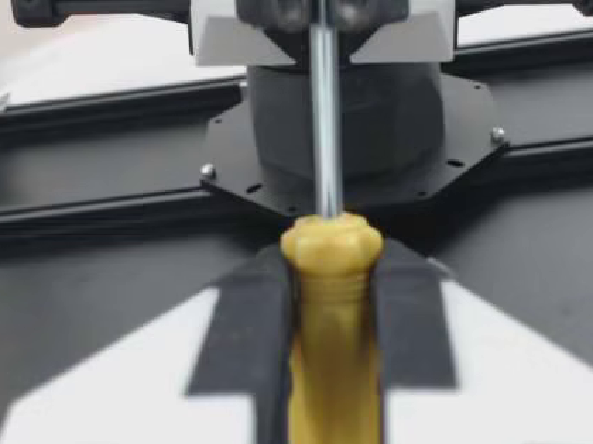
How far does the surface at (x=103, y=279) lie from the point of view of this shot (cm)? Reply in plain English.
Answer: 54.7 cm from the camera.
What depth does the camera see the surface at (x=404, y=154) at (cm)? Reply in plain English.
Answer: Its depth is about 56.1 cm.
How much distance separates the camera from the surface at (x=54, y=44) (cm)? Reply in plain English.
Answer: 79.6 cm, roughly.
